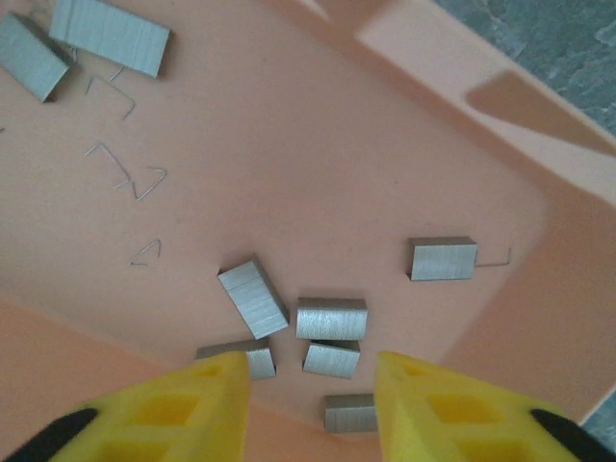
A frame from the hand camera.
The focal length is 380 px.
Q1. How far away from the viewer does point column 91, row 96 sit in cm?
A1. Approximately 10.3 centimeters.

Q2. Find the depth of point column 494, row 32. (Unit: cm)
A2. Depth: 10.4 centimeters.

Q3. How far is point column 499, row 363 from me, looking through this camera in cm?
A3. The depth is 13.2 centimeters.

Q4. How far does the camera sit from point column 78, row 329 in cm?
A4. Looks like 12.6 centimeters.

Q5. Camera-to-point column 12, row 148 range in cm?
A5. Its depth is about 10.6 centimeters.

